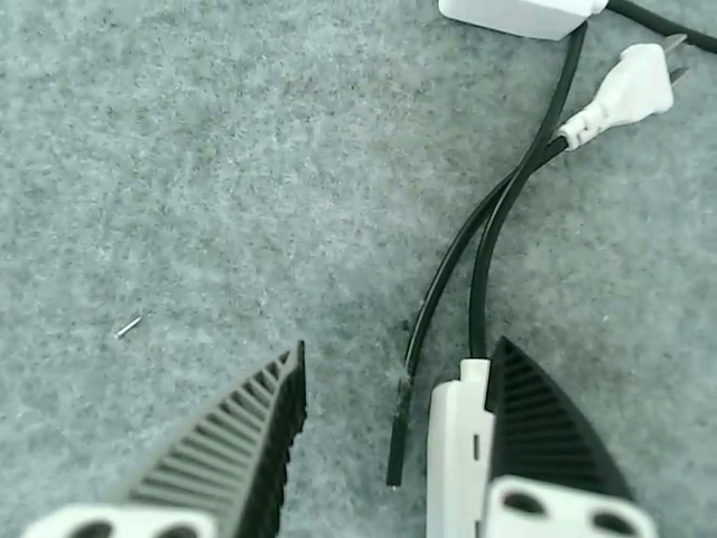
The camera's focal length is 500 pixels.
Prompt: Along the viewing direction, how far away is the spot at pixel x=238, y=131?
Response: around 0.169 m

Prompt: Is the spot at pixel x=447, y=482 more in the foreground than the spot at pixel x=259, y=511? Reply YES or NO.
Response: NO

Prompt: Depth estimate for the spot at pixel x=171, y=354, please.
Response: around 0.157 m

